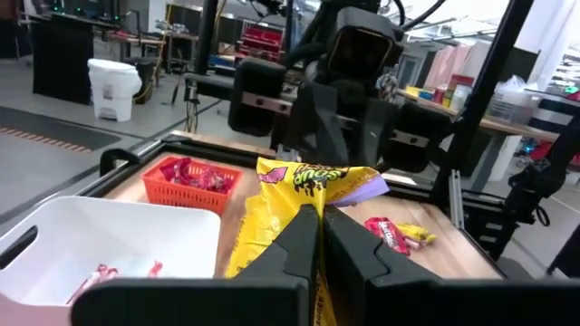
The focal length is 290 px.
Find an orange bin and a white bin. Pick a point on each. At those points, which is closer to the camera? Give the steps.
Orange bin: pixel (169, 194), depth ≈ 49.0 cm
White bin: pixel (115, 81), depth ≈ 321.1 cm
Compare the depths: 49.0 < 321.1
Closer: orange bin
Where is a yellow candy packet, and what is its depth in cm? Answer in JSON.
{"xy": [296, 184], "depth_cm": 11.3}
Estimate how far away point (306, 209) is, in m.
0.101
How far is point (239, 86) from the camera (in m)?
0.229
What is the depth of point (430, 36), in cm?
430.6
